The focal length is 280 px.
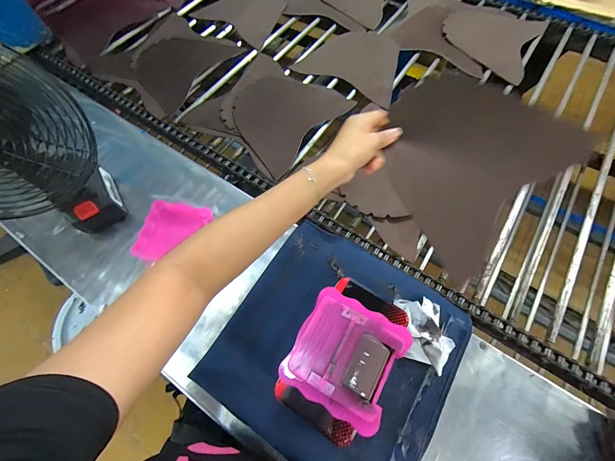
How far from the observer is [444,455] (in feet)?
1.170

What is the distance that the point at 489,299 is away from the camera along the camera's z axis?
74.6 centimetres

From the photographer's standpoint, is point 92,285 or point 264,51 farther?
point 264,51

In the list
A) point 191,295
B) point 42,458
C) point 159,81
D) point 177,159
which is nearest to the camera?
point 42,458

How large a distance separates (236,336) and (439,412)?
0.296m

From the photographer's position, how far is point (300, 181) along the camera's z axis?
32.4 centimetres

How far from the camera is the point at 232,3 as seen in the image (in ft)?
2.556

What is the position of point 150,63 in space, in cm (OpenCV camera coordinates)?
(-38.2, -40.8, 68.2)

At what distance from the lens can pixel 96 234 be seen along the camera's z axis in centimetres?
48.5

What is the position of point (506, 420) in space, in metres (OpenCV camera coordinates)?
(0.262, 0.250, 0.368)

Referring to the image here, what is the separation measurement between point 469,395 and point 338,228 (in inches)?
12.19

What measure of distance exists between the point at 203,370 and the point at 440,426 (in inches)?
12.91

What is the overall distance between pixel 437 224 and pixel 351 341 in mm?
329

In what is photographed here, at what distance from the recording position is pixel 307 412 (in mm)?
298

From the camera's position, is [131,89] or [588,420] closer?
[588,420]

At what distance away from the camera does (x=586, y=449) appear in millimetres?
354

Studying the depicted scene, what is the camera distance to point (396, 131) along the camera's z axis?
14.97 inches

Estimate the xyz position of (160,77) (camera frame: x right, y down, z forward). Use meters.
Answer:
(-0.346, -0.361, 0.657)

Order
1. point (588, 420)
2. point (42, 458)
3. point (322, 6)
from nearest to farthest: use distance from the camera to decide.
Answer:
point (42, 458) → point (588, 420) → point (322, 6)

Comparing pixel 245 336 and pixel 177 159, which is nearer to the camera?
pixel 245 336

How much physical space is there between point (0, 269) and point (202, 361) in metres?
1.514

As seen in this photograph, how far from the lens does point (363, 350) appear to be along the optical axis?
286mm

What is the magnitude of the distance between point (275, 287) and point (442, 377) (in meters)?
0.267
